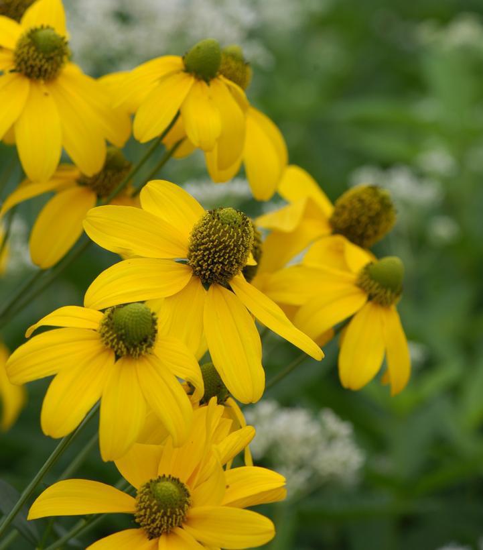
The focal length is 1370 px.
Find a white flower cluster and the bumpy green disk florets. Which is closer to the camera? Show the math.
White flower cluster: at (305, 446), depth ≈ 58.4 cm
Bumpy green disk florets: at (161, 505), depth ≈ 37.6 cm
Depths: 37.6 < 58.4
Closer: bumpy green disk florets
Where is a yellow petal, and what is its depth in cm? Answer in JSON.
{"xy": [233, 344], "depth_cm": 39.2}
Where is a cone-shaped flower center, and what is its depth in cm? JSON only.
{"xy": [220, 245], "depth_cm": 40.5}
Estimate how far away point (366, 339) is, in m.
0.451
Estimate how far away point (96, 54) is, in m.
0.778
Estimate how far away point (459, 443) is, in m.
0.666
